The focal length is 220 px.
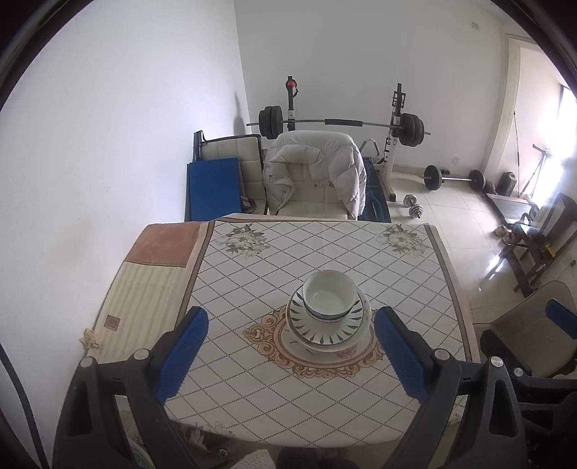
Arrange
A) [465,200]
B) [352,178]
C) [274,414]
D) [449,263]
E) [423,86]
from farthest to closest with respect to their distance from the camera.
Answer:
1. [465,200]
2. [423,86]
3. [352,178]
4. [449,263]
5. [274,414]

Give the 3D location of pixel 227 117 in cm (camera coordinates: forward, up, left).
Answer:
(152.9, 103.8, 50.8)

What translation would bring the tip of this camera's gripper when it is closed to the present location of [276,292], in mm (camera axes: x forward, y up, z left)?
(457, -93, 37)

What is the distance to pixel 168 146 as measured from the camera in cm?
90.2

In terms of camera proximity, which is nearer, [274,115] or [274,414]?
[274,414]

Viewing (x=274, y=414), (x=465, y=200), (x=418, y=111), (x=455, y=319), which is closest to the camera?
(x=274, y=414)

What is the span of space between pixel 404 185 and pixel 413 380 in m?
2.46

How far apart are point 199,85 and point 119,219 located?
0.98m

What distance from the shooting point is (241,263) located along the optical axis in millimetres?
663

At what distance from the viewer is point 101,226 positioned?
0.57m

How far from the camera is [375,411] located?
1.173ft

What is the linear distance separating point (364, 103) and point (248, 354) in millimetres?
2285

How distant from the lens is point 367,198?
1.73 metres

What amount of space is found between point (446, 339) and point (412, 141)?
1.78 metres

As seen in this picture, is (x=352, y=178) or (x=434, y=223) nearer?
(x=352, y=178)

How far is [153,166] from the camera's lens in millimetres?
825

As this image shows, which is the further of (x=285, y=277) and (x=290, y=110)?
(x=290, y=110)

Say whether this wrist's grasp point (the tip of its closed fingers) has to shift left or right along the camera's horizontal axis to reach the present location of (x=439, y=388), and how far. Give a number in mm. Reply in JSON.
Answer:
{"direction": "right", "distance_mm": 55}

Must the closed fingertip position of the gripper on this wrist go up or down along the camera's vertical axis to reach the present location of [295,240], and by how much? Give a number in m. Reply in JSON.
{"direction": "up", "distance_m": 0.049}

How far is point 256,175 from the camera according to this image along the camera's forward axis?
1261 mm

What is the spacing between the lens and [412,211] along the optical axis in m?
1.73

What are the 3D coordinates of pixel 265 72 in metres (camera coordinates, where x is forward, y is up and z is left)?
(1.658, 1.681, 0.233)

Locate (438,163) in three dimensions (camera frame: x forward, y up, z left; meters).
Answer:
(2.110, 0.994, -1.808)

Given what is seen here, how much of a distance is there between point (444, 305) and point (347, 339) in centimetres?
32.5

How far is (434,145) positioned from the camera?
196.1 cm

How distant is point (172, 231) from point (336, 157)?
869mm

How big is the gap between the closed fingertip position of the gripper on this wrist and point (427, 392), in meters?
0.09
